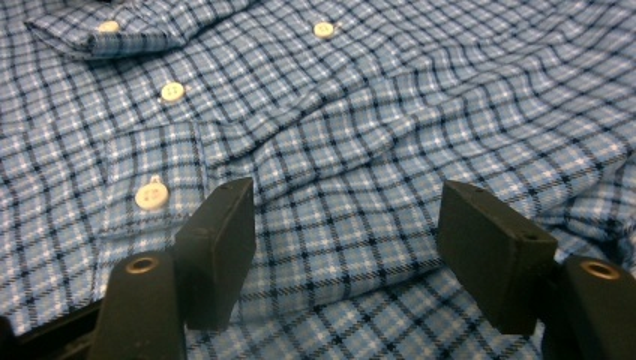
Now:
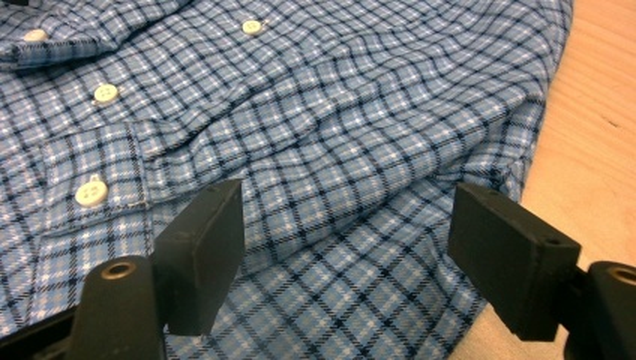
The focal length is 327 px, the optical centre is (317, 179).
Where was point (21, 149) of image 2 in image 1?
[89, 144]
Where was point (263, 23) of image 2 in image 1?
[335, 26]
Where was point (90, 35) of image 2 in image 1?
[161, 29]
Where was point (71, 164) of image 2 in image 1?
[132, 162]
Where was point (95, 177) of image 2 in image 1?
[155, 179]
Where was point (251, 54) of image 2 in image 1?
[322, 59]
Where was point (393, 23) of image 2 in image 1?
[479, 34]
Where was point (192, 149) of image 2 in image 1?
[257, 159]
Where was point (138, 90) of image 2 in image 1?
[205, 91]
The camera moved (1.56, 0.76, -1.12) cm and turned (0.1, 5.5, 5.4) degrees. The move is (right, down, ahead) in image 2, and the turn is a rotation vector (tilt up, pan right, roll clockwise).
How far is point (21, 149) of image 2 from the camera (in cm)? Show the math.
Same point in image 1: (89, 144)
Lens distortion: small
Corrected for the turn = (89, 144) rotated by (-0.1, -5.5, -5.4) degrees = (36, 167)
Shift in y = 167 - 149 = 18 px
Pixels from centre = 167 - 179 = -12 px
Depth = (focal length * move down - pixels from centre * move ahead) / shift = (327 * 0.76 - (-12) * (-1.12)) / 18 = (248.52 - 13.44) / 18 = 235.08 / 18 = 13.1 cm
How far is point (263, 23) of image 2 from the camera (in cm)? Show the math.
Same point in image 1: (335, 26)
Lens distortion: small
Corrected for the turn = (335, 26) rotated by (-0.1, -5.5, -5.4) degrees = (289, 27)
Shift in x = 289 - 263 = 26 px
Pixels from centre = 289 - 317 = -28 px
Depth = (focal length * move right - pixels from centre * move ahead) / shift = (327 * 1.56 - (-28) * (-1.12)) / 26 = (510.12 - 31.36) / 26 = 478.76 / 26 = 18.4 cm
